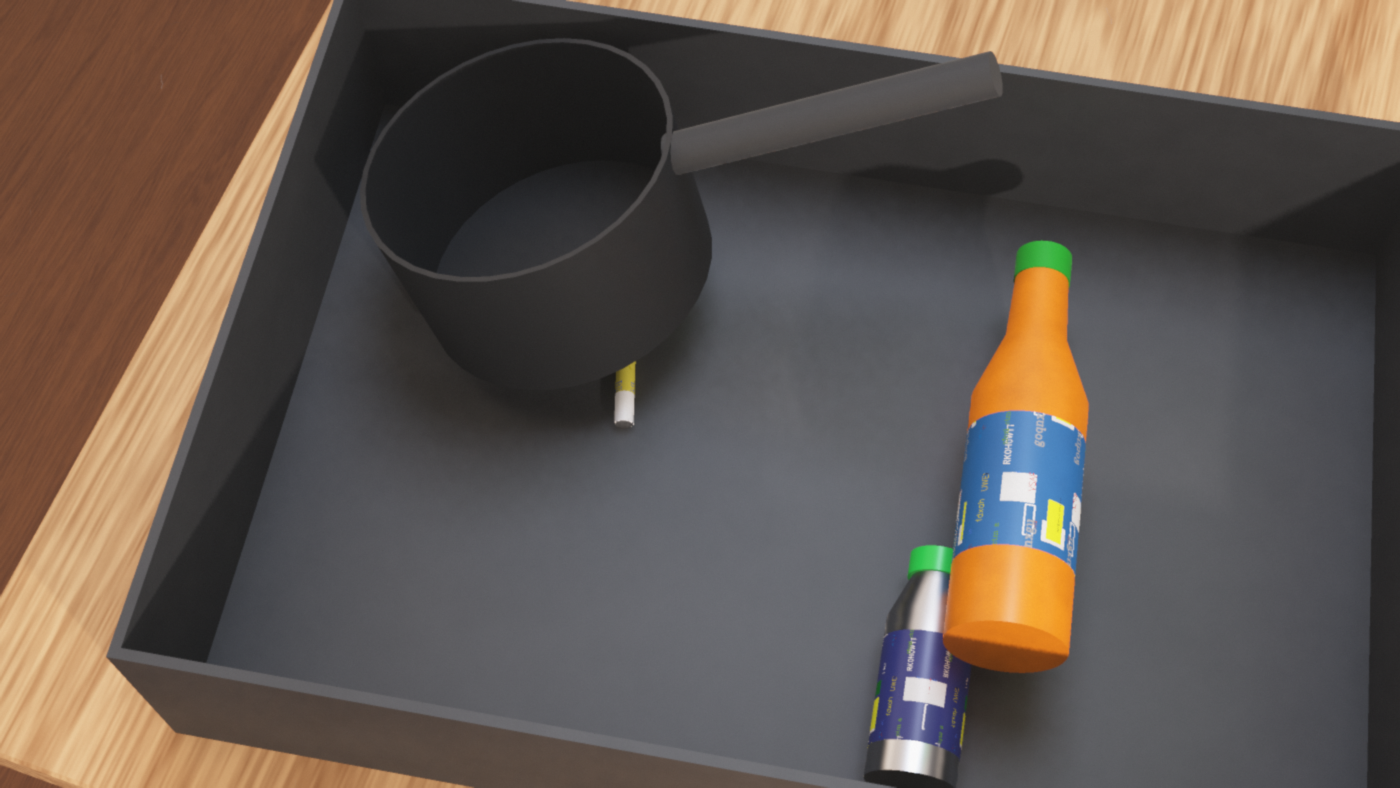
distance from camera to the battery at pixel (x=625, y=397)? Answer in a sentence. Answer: Relative to the camera, the battery at pixel (x=625, y=397) sits at a depth of 0.988 m.
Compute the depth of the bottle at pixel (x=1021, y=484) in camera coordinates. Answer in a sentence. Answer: The photo places the bottle at pixel (x=1021, y=484) at a depth of 0.878 m.
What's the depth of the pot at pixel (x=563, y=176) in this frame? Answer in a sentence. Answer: The range from the camera to the pot at pixel (x=563, y=176) is 1.048 m.
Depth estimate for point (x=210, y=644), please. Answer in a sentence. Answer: Point (x=210, y=644) has a depth from the camera of 0.932 m.
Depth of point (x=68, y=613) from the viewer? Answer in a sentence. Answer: The depth at point (x=68, y=613) is 0.946 m.
